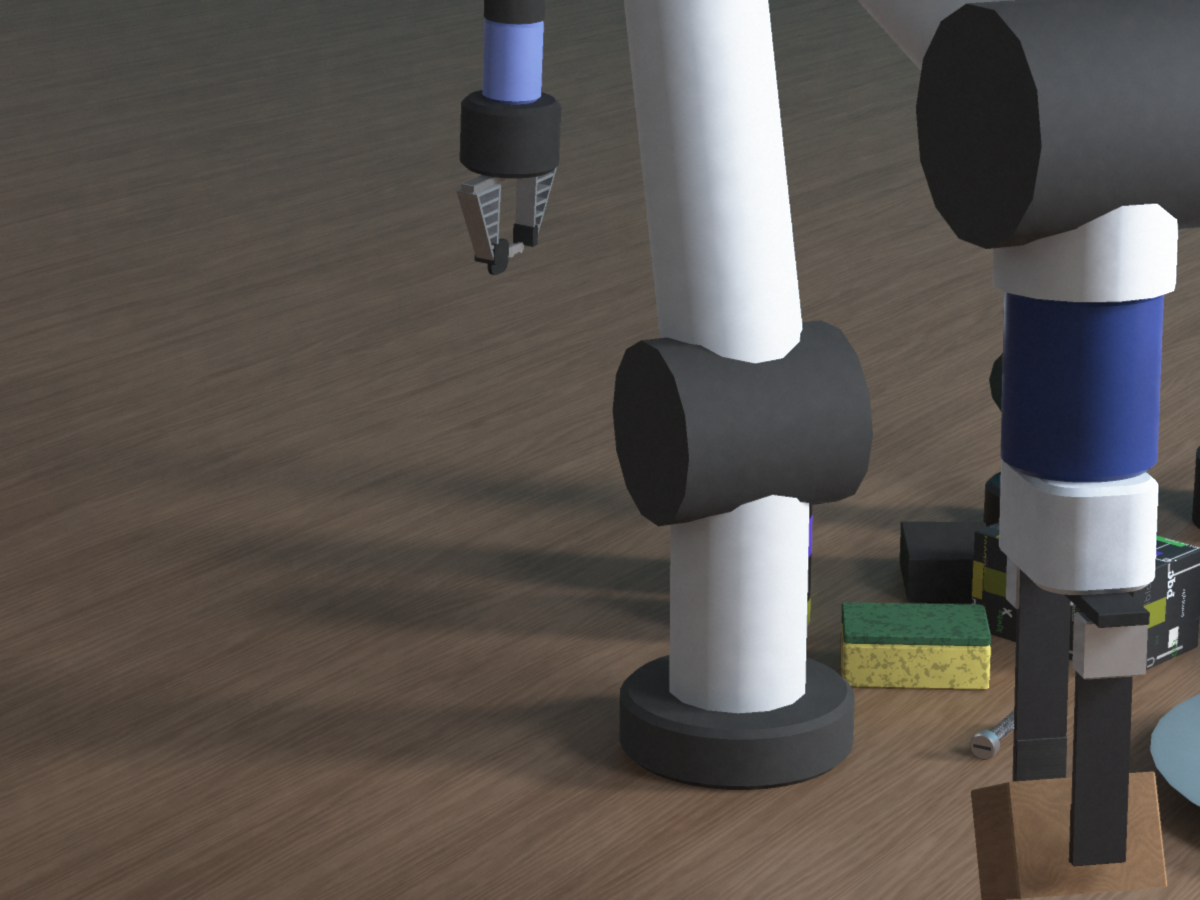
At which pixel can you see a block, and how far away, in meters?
[1040,841], 1.189 meters

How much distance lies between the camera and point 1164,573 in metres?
1.637

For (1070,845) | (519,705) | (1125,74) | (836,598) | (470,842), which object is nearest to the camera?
(1125,74)

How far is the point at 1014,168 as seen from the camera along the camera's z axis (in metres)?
1.097

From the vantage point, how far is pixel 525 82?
1.985 m

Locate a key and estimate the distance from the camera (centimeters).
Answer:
(504, 256), 204.4 centimeters

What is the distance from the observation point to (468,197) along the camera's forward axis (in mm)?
1979

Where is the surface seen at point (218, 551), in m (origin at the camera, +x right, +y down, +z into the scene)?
(-0.257, 0.068, 1.856)

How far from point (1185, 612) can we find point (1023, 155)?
0.640 m

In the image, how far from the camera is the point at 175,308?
249.4 cm

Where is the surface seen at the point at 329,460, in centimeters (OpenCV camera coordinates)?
(-20.1, 0.8, 205.2)

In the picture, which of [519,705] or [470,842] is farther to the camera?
[519,705]

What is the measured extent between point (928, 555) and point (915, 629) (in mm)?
146

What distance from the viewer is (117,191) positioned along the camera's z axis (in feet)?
9.809

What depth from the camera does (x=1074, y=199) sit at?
43.18 inches

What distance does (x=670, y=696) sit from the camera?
4.976ft

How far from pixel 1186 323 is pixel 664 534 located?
745mm

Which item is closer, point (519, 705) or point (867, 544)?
point (519, 705)

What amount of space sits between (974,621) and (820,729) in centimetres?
18.4
